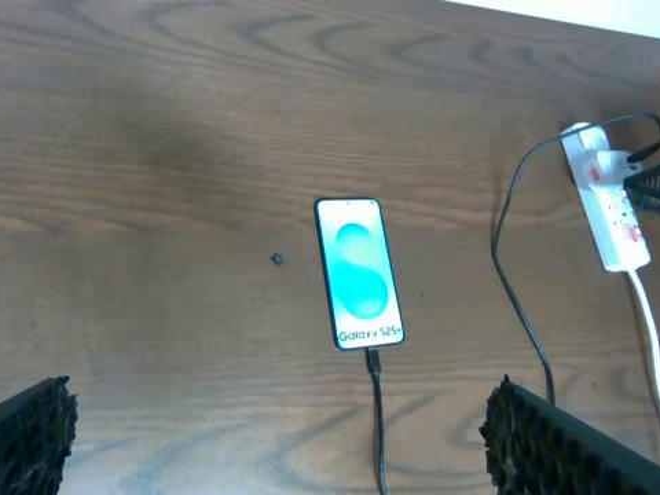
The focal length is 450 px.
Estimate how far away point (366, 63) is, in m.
0.567
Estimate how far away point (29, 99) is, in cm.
43.1
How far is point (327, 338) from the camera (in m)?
0.443
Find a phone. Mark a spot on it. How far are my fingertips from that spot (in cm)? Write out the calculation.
Where the fingertips would meet: at (279, 406), depth ≈ 9.5 cm
Phone: at (355, 255), depth ≈ 47.1 cm
Ahead = object depth - fingertip depth = 47.1 - 9.5 = 37.6 cm
Right of the fingertips ≈ 7.6 cm
Down from the fingertips ≈ -2.6 cm
Distance = √(ahead² + right² + down²) = √(37.6² + 7.6² + (-2.6)²) = 38.4 cm
